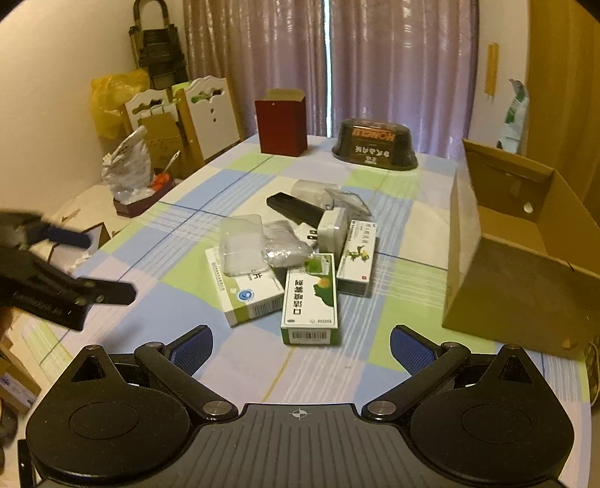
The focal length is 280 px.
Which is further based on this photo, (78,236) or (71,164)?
(71,164)

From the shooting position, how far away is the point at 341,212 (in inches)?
14.13

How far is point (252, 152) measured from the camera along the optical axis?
692 mm

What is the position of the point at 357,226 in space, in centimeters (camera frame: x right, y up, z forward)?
(8.2, 4.7, 39.0)

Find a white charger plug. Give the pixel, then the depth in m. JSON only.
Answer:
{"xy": [332, 229], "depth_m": 0.331}

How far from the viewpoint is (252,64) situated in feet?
4.632

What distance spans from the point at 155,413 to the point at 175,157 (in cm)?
132.2

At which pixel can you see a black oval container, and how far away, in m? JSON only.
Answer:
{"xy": [375, 145], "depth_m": 0.575}

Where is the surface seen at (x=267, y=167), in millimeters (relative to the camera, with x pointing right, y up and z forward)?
(-72, 211, 615)

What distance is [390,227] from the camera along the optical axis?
42.8 centimetres

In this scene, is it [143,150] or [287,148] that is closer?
[287,148]

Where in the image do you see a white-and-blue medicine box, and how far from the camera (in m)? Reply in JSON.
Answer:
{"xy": [251, 289], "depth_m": 0.309}

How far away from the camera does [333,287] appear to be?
11.73 inches

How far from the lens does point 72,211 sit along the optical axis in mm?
1129

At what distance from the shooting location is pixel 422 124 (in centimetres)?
130.7

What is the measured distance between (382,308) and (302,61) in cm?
156.8

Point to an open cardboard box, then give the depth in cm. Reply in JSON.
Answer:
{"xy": [488, 270], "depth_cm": 21.4}

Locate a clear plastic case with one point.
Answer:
(244,244)

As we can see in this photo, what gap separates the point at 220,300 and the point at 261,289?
2.35 inches

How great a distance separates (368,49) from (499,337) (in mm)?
1522

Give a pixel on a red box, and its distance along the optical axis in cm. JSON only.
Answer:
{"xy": [281, 124], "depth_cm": 60.6}

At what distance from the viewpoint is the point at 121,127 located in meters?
1.187

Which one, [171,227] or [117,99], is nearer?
[171,227]
